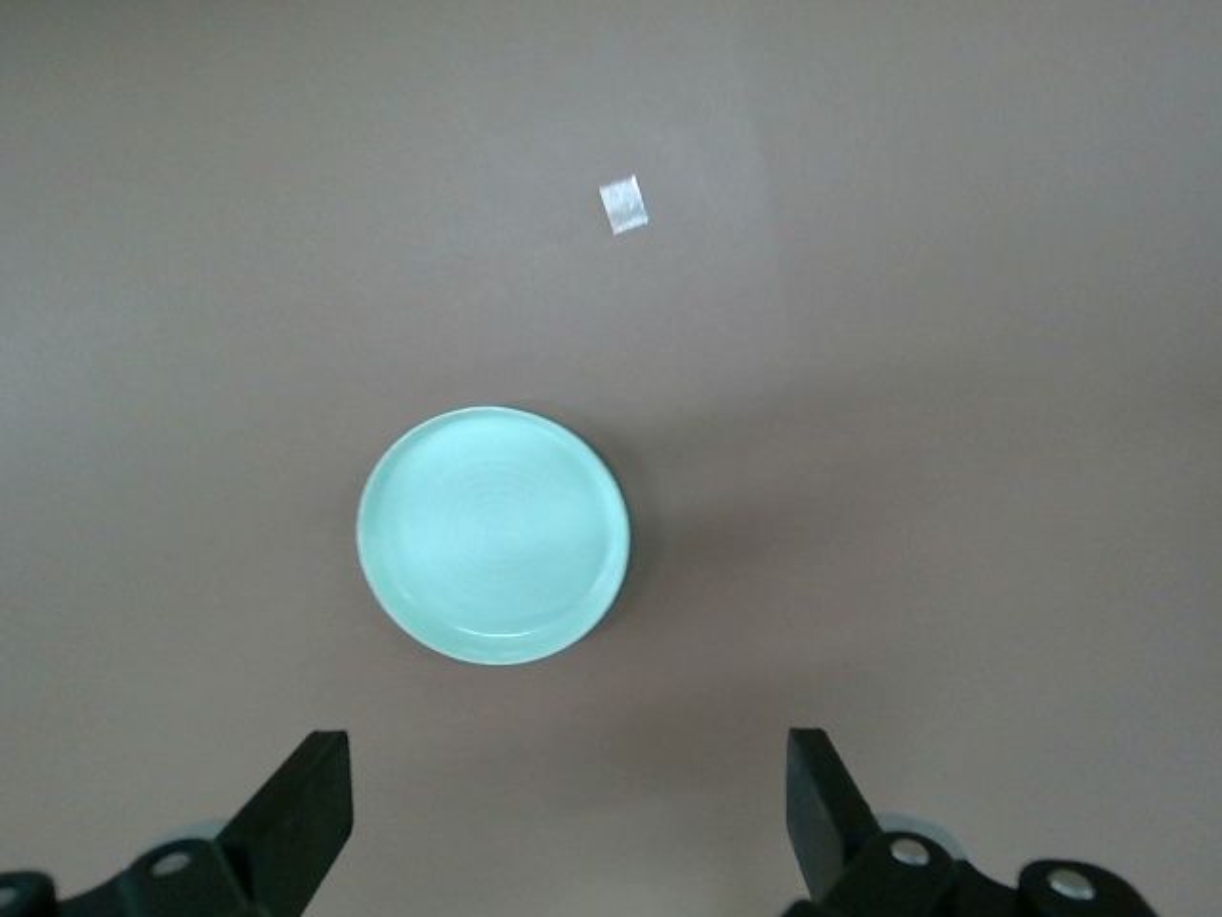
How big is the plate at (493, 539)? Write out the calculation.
Physical size ≈ 18.7 cm
Edge pixels: (358, 535), (629, 535)
Size in the image = 629 - 358 = 271 px
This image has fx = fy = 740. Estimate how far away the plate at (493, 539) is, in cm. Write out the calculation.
Distance from the camera = focal length * physical size / size in the image = 740 * 18.7 / 271 = 51.1 cm
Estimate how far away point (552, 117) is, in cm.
45.7
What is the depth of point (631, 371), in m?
0.496
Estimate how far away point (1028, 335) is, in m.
0.488
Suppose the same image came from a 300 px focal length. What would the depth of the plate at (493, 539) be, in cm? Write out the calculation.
Distance from the camera = focal length * physical size / size in the image = 300 * 18.7 / 271 = 20.7 cm
